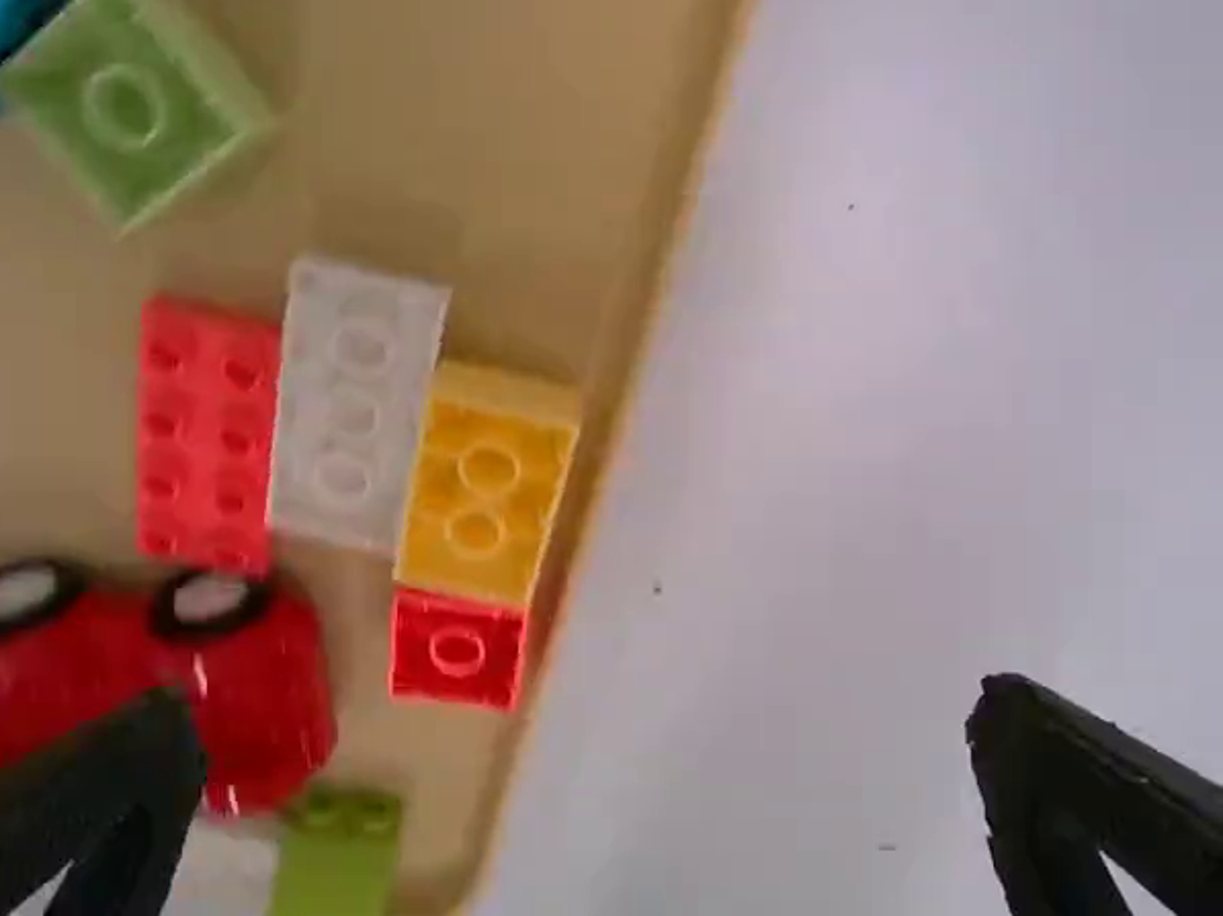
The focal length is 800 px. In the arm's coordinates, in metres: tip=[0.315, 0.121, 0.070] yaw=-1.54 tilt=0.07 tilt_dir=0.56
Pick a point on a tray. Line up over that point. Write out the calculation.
Tray: pixel (529, 240)
Spot straight below the gripper: (601, 425)
Error right in the image ≈ -0.015 m
Error up in the image ≈ 0.041 m
Image right, in the arm's axes = (cos(yaw), sin(yaw)) = (cos(-1.54), sin(-1.54)) = (0.031, -1.000)
Image up, in the arm's axes = (-sin(yaw), cos(yaw)) = (1.000, 0.031)
Move = error right × image right + error up × image up = -0.015 × (0.031, -1.000) + 0.041 × (1.000, 0.031) = (0.041, 0.016) m
New position = tip + move = (0.315, 0.121) + (0.041, 0.016) = (0.356, 0.137) m
Length of the move = √(0.041² + 0.016²) = 0.044 m
Lined up before the move (within 0.02 m)? 0.044 ≥ 0.02, so no
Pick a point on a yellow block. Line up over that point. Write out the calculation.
Yellow block: pixel (478, 476)
Spot straight below the gripper: (601, 425)
Error right in the image ≈ -0.024 m
Error up in the image ≈ -0.002 m
Image right, in the arm's axes = (cos(yaw), sin(yaw)) = (cos(-1.54), sin(-1.54)) = (0.031, -1.000)
Image up, in the arm's axes = (-sin(yaw), cos(yaw)) = (1.000, 0.031)
Move = error right × image right + error up × image up = -0.024 × (0.031, -1.000) + (-0.002) × (1.000, 0.031) = (-0.003, 0.024) m
New position = tip + move = (0.315, 0.121) + (-0.003, 0.024) = (0.312, 0.145) m
Length of the move = √((-0.003)² + 0.024²) = 0.024 m
Lined up before the move (within 0.02 m)? 0.024 ≥ 0.02, so no
